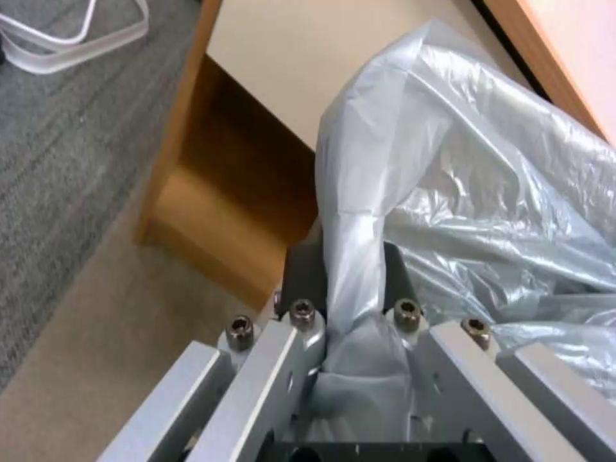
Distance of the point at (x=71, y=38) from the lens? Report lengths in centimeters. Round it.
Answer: About 50 centimeters from the camera.
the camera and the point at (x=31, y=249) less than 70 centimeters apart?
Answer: yes
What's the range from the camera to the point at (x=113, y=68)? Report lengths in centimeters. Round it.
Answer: The depth is 53 centimeters.
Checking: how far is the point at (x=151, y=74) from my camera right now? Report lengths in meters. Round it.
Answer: The camera is 0.57 meters from the point at (x=151, y=74).
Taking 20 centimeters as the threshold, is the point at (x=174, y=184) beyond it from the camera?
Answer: yes
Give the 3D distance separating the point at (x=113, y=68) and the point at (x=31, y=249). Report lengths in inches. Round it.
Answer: The distance is about 11 inches.
